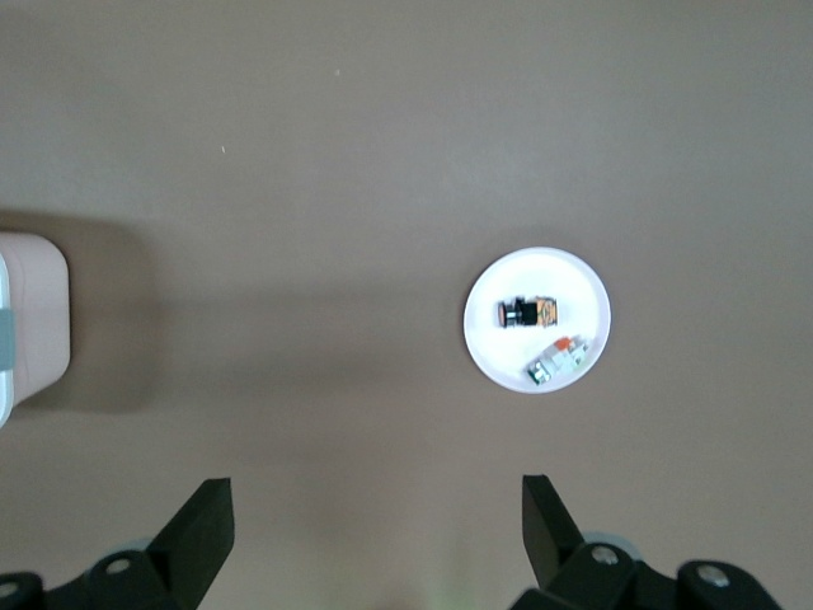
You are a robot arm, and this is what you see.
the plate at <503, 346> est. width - 0.188m
